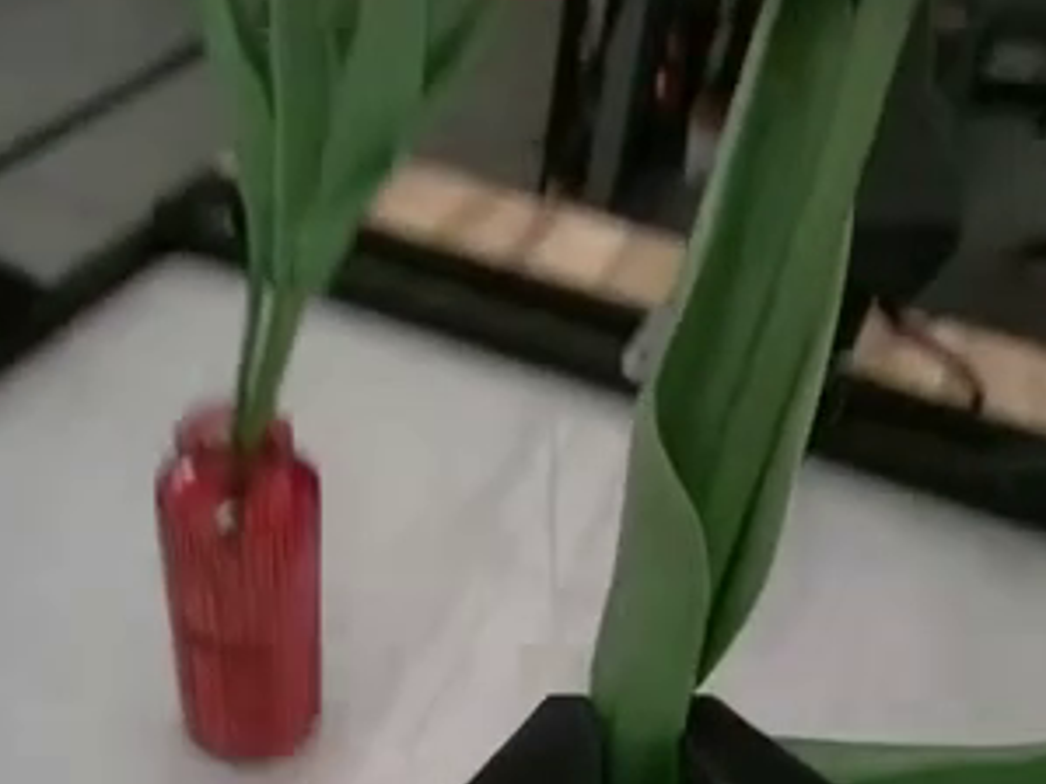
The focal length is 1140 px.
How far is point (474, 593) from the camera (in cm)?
49.8
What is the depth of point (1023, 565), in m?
0.555
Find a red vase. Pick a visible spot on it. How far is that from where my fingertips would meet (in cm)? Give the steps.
Where the fingertips would meet: pixel (634, 755), depth ~ 11.0 cm
Red vase: pixel (243, 509), depth ~ 34.5 cm
Ahead = object depth - fingertip depth = 34.5 - 11.0 = 23.5 cm
Right of the fingertips ~ -9.7 cm
Down from the fingertips ~ -3.4 cm
Straight-line distance = sqrt(ahead**2 + right**2 + down**2) = sqrt(23.5**2 + (-9.7)**2 + (-3.4)**2) = 25.6 cm
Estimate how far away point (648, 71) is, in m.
1.863
